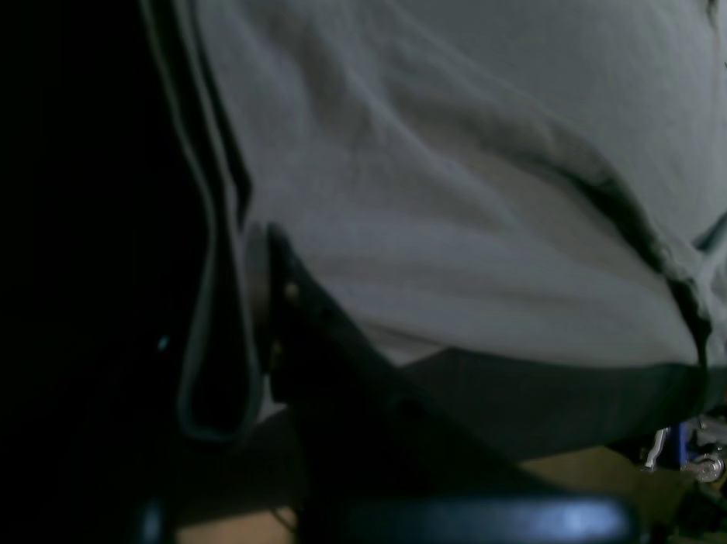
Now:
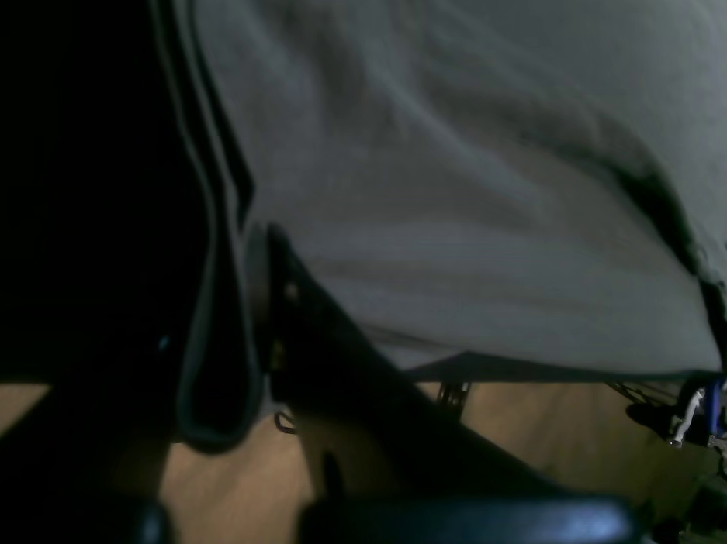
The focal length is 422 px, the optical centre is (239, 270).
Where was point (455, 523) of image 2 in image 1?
on the gripper
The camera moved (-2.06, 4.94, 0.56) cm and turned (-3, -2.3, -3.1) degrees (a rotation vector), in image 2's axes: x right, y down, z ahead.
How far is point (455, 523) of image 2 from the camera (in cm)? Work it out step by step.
In image 1: it moves with the camera, so can't triangulate
Estimated depth ≈ 4.2 cm
